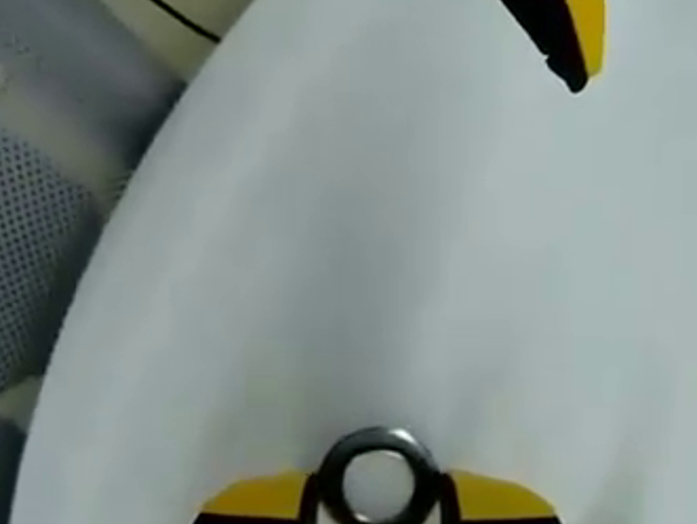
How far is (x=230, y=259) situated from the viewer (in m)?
0.142

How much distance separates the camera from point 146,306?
14.0 cm

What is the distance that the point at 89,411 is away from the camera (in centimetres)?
12.9

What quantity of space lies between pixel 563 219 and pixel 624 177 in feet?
0.117

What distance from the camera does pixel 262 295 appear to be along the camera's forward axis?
138 millimetres

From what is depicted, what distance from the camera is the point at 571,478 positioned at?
0.374 feet

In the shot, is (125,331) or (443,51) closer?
(125,331)

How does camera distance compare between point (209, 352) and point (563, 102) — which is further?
point (563, 102)

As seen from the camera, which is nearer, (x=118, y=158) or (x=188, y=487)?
(x=188, y=487)

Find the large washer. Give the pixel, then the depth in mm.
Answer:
[377,487], 118 mm

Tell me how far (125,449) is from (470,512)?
109 mm

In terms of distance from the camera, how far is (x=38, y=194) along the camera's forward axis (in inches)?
5.66

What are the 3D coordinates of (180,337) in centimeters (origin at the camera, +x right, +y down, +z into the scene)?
(-5.4, 2.4, 13.5)

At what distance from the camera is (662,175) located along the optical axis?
0.472ft

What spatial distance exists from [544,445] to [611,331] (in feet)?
0.143

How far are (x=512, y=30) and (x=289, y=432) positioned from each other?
18.2 centimetres

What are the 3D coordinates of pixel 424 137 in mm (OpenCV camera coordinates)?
(27, -44, 152)

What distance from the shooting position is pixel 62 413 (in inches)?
5.09
